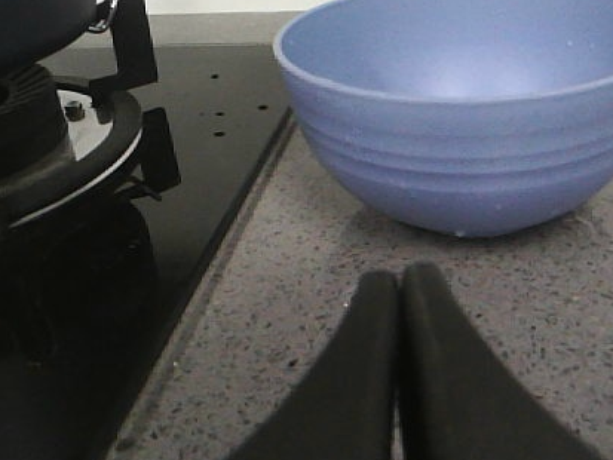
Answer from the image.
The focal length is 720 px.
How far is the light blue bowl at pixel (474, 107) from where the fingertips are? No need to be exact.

10 centimeters

